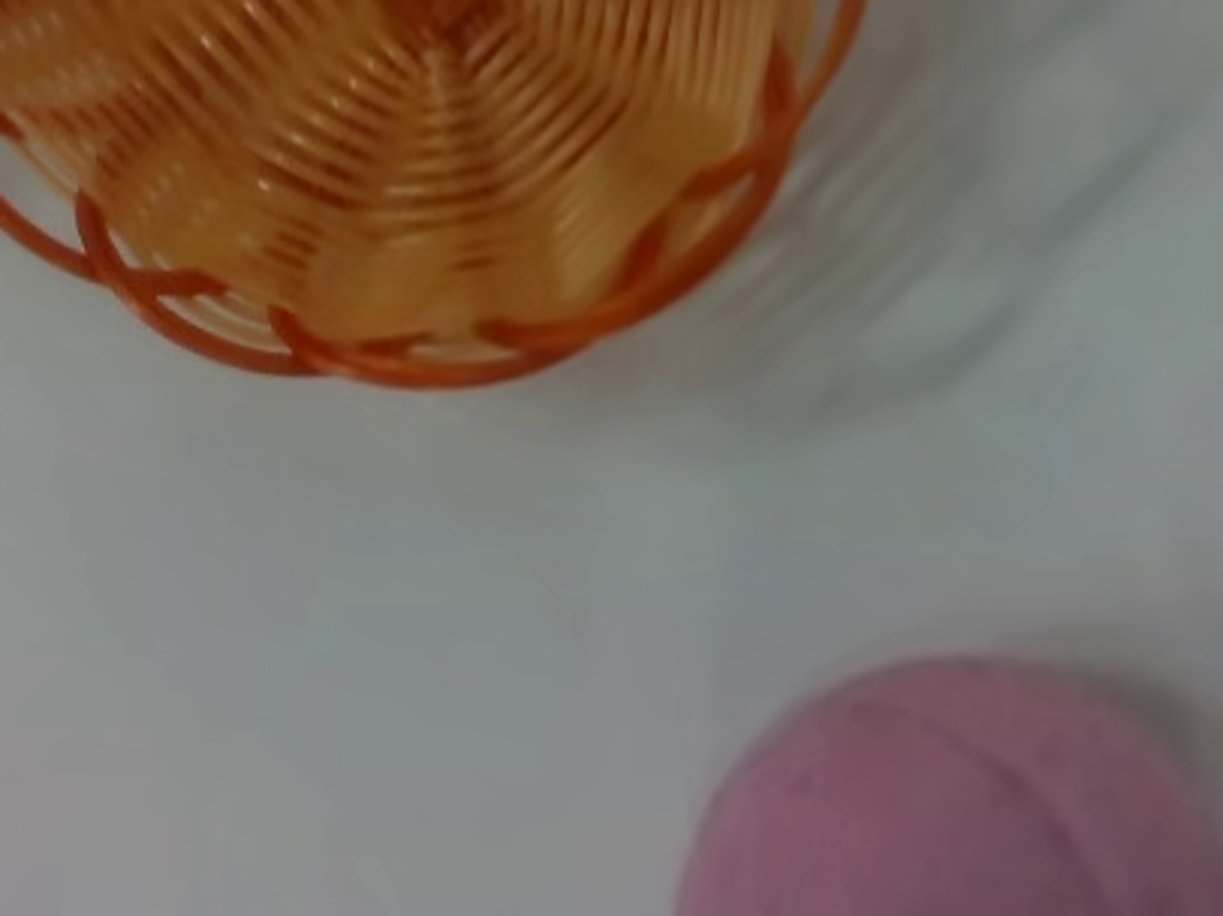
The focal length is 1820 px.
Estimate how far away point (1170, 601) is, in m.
0.22
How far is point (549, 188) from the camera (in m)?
0.23
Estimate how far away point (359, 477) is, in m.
0.25
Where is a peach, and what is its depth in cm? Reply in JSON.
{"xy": [959, 796], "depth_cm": 19.0}
